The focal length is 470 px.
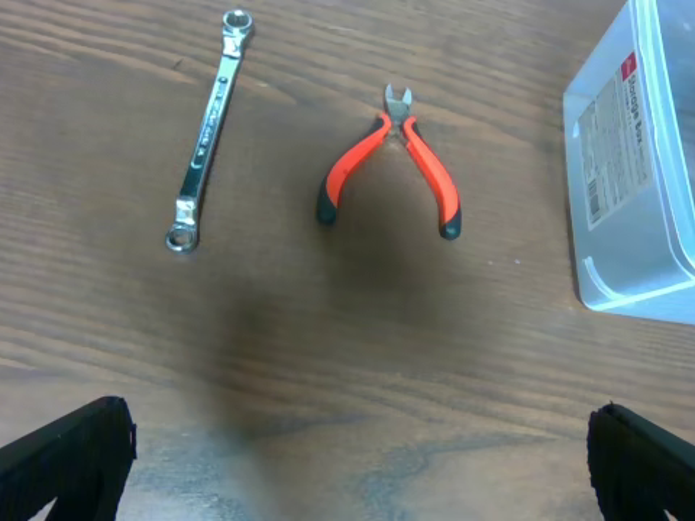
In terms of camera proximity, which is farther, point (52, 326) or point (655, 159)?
point (52, 326)

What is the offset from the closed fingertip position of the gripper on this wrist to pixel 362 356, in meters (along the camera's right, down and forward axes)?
(0.006, 0.017, 0.155)

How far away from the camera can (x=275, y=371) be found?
0.242m

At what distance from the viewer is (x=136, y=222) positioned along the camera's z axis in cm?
25.9

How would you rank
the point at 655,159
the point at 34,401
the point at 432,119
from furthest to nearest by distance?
1. the point at 432,119
2. the point at 34,401
3. the point at 655,159

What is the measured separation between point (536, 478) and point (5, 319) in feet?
0.917

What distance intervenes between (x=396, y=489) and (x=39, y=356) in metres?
0.185

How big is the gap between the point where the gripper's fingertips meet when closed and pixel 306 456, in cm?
15.0

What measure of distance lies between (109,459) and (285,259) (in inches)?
6.98

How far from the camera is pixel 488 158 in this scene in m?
0.304

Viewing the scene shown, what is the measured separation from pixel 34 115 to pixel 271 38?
0.494ft

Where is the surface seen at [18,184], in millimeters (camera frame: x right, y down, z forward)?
(-179, -41, 258)

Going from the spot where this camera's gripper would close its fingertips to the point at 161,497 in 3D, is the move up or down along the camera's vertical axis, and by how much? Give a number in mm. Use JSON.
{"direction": "down", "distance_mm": 75}

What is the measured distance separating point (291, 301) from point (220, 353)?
0.147ft

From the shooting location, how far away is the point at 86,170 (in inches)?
10.47

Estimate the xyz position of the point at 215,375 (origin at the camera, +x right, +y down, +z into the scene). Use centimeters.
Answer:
(-6.6, 5.8, 23.7)

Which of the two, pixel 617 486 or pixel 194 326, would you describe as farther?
pixel 194 326

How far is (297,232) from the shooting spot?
0.884 ft

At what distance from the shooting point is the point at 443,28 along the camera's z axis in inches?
13.30

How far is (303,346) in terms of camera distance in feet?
0.813

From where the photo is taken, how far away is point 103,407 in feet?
0.292

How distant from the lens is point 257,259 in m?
0.261

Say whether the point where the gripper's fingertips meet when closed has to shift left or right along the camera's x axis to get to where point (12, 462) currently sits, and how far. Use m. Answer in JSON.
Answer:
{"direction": "left", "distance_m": 0.050}

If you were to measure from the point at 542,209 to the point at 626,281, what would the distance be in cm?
8.8

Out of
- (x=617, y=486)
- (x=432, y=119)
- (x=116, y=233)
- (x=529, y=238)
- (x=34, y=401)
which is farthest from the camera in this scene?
(x=432, y=119)

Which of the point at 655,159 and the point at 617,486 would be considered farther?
the point at 655,159

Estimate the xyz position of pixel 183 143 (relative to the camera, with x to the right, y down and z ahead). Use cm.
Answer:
(-9.7, -6.9, 27.9)
